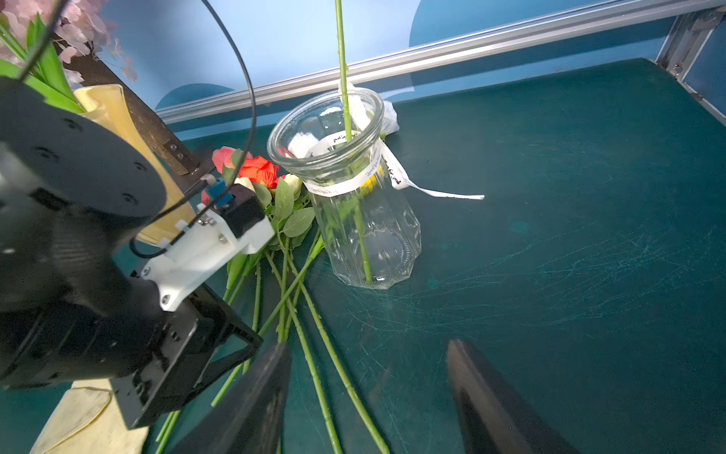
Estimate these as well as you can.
### What's the offset between my fingertips and the stem at pixel [359, 405], per axis of my own frame? No need to be exact.
4 millimeters to the left; 160 millimeters down; 73 millimeters forward.

